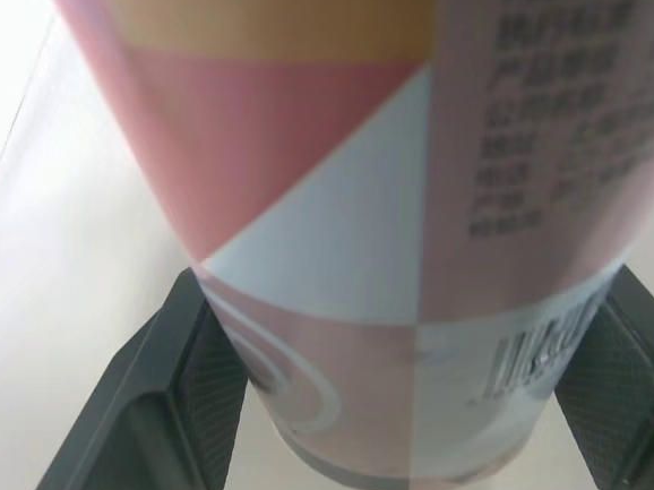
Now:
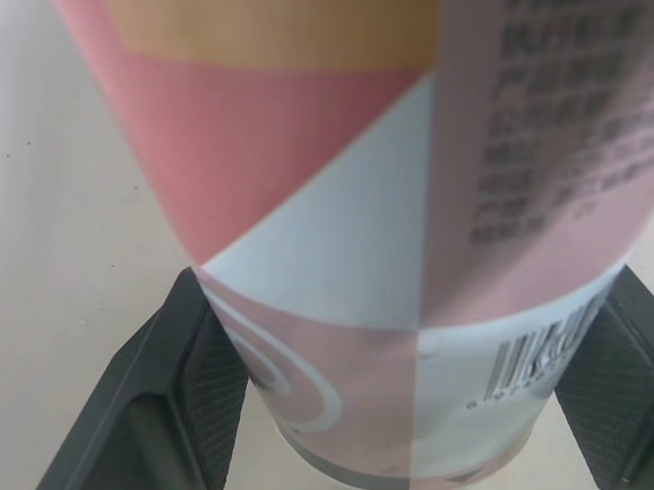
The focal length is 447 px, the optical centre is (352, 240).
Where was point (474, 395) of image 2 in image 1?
moved
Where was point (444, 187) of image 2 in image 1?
moved
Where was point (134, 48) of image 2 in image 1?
moved
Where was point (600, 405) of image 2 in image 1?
on the gripper
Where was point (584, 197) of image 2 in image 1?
moved
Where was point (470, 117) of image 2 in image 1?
moved
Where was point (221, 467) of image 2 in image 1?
on the gripper
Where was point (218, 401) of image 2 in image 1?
on the gripper
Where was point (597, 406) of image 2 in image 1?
on the gripper
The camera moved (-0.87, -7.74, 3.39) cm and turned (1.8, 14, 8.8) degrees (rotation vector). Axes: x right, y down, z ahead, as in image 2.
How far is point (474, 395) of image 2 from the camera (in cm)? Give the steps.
Same point in image 1: it moved, so can't triangulate
Depth: about 5.7 cm
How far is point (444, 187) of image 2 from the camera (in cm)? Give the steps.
Same point in image 1: it moved, so can't triangulate
Depth: about 4.4 cm
